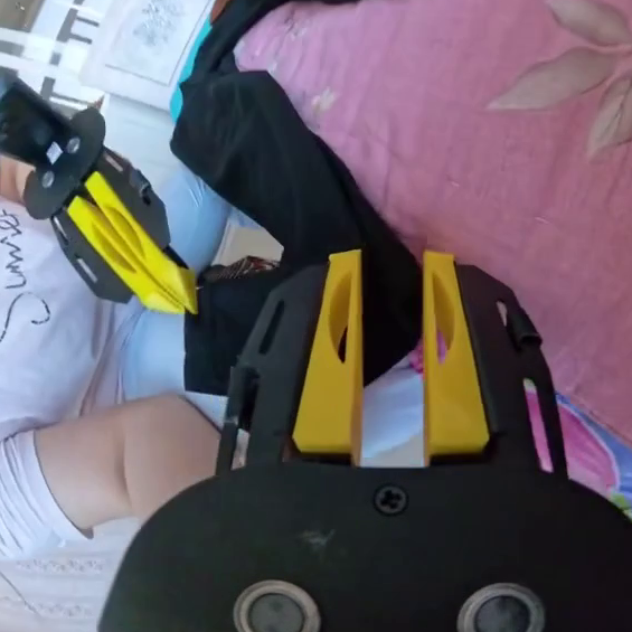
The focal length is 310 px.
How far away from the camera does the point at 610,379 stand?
0.097 m

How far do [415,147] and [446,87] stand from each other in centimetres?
4.4

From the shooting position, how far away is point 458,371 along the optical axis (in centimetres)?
7.2

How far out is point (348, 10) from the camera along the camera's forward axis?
0.739ft

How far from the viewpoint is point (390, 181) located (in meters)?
0.191

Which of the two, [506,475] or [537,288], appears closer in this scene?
[506,475]

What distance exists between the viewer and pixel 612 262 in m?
0.090

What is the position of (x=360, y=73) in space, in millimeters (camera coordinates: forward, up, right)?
(209, 200, 28)

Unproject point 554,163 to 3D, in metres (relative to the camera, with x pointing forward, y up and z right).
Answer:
(0.104, 0.067, 0.108)

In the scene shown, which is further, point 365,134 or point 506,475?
point 365,134

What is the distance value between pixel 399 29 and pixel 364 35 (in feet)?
0.161

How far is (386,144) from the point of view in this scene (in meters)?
0.190

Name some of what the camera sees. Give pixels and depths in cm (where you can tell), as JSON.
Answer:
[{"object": "black long pants", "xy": [302, 176]}, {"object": "pink flowered quilt", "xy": [548, 153], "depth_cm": 10.5}]

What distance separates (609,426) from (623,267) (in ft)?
0.249

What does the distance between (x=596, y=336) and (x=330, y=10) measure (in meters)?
0.411

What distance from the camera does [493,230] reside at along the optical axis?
13.5cm

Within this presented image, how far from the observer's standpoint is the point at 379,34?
0.619 ft

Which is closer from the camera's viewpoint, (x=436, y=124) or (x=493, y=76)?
(x=493, y=76)
